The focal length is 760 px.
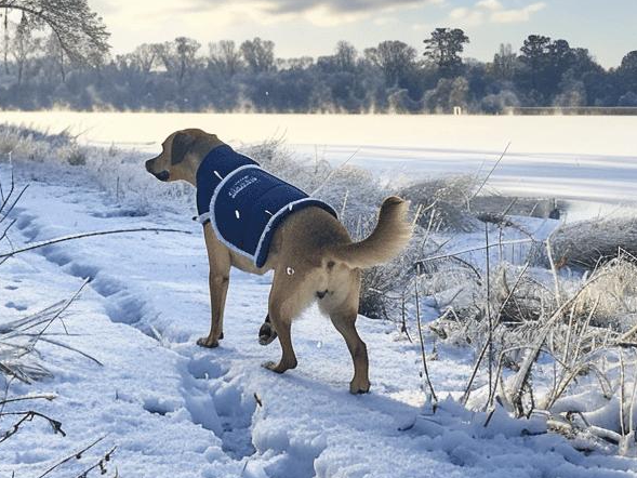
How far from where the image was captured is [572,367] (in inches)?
106

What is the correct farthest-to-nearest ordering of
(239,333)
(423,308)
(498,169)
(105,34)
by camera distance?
(105,34)
(498,169)
(423,308)
(239,333)

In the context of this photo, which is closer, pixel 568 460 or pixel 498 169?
pixel 568 460

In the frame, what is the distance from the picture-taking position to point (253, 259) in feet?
11.2

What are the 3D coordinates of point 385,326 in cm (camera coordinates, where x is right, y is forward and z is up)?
(41, 446, -50)

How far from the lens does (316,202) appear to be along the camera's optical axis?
10.7 feet

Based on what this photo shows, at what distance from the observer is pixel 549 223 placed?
28.0 feet

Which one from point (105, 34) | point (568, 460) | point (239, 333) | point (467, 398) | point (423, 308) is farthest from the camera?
point (105, 34)

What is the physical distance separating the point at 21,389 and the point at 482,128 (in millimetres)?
25041

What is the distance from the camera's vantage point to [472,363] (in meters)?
3.58

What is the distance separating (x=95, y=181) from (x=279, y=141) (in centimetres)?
295

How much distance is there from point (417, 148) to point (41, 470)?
615 inches

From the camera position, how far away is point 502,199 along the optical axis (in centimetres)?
983

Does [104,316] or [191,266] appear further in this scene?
[191,266]

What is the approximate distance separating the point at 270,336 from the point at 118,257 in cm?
261

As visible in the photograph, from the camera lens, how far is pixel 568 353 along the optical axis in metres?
2.79

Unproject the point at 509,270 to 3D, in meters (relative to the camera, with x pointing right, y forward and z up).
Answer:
(1.33, 5.13, -0.22)

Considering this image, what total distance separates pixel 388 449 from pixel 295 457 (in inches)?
12.4

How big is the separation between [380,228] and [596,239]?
4.23 meters

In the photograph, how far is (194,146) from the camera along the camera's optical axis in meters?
4.21

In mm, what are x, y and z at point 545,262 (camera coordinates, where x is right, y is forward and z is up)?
(2005, 6514, -201)

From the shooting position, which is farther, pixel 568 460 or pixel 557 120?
pixel 557 120

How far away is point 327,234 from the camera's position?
3.08 m
